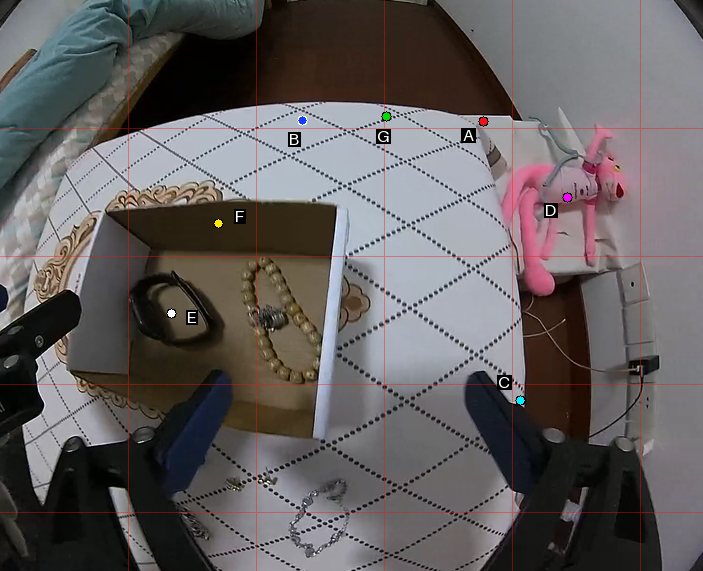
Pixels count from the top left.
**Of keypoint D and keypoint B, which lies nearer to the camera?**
keypoint B

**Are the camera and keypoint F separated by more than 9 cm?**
yes

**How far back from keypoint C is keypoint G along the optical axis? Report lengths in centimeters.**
7.4

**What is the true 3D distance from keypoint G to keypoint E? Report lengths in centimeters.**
27.6

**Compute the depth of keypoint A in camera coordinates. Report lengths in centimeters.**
57.2

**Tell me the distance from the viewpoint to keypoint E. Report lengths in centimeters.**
20.0

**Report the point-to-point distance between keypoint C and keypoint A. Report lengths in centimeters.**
64.6

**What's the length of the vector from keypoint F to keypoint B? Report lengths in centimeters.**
15.8

